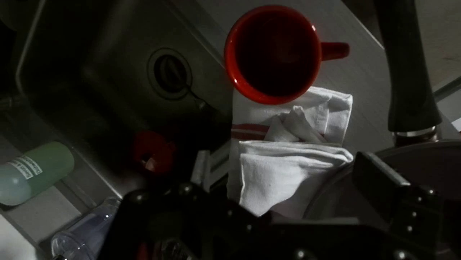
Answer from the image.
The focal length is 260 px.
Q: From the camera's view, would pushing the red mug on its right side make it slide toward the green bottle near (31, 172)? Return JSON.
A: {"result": "yes"}
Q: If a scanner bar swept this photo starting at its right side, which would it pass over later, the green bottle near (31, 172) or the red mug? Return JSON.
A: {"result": "the green bottle"}
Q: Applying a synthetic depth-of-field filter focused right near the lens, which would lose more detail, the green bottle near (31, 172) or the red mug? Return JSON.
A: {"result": "the green bottle"}
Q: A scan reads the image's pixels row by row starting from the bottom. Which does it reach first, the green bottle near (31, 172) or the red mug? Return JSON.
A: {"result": "the green bottle"}
